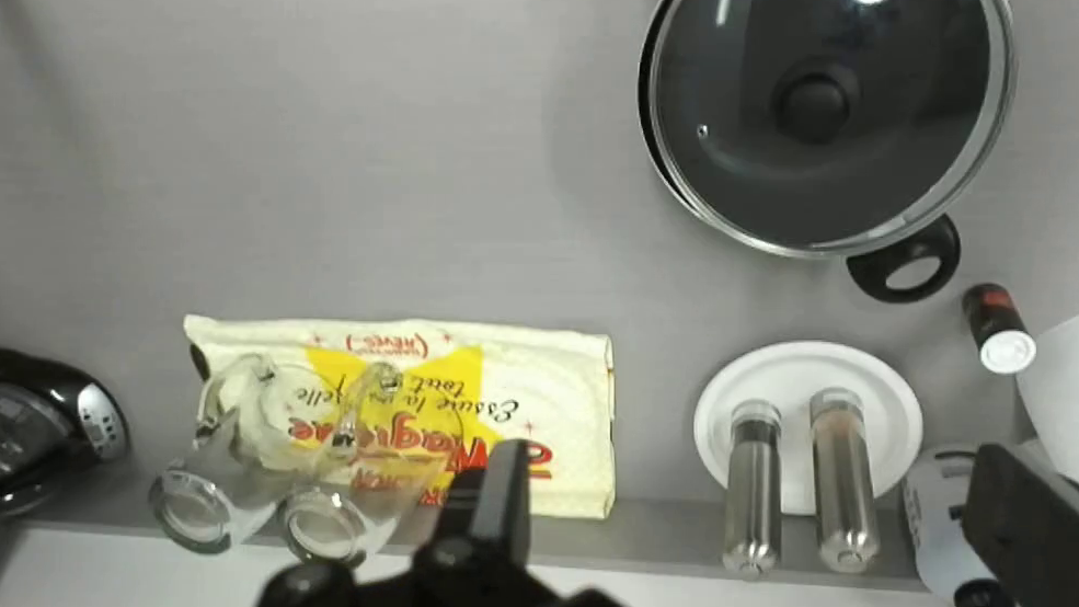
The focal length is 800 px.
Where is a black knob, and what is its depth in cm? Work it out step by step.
Position in the image: (815, 102)
Edge pixels: (780, 91), (844, 123)
Apparent size = √((844 - 780)² + (123 - 91)²) = 72 px
Physical size ≈ 4.9 cm
Depth = focal length × physical size / apparent size = 800 × 4.9 / 72 = 54.4 cm
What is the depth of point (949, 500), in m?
0.774
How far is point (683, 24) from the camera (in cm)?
57.5
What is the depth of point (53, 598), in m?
1.049
